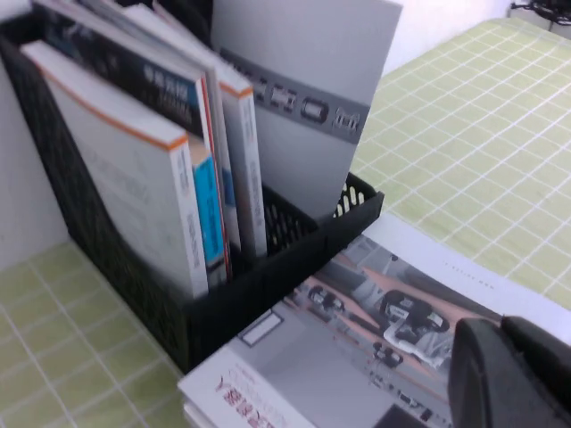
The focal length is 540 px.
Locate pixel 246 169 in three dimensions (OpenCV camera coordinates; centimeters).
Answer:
(-3.2, -3.8, 42.3)

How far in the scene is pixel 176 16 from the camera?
0.52m

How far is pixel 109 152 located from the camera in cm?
39.3

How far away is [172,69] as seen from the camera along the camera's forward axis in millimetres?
350

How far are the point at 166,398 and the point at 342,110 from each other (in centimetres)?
32.1

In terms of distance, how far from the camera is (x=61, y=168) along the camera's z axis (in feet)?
1.70

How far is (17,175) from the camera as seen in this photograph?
0.55 m

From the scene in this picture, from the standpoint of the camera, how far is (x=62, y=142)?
46.4 centimetres

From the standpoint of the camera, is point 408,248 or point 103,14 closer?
point 103,14

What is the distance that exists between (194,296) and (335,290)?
136 mm

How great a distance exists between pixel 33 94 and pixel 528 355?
0.46 metres

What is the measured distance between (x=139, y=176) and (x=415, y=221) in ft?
1.30

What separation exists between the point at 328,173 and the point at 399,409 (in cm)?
25.3

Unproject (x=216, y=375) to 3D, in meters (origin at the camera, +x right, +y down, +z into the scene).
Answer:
(-0.057, 0.127, 0.439)

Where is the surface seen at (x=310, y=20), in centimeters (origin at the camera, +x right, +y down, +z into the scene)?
(2.2, -18.8, 51.6)

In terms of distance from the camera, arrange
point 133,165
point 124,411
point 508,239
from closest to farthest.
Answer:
point 133,165, point 124,411, point 508,239

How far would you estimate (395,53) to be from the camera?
92.3 cm

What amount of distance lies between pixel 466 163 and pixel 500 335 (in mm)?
699

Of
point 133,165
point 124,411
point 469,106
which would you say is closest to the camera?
point 133,165

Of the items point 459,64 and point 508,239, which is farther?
point 459,64

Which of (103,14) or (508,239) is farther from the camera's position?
(508,239)

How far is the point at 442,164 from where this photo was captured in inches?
29.87

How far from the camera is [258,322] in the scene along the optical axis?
478 millimetres
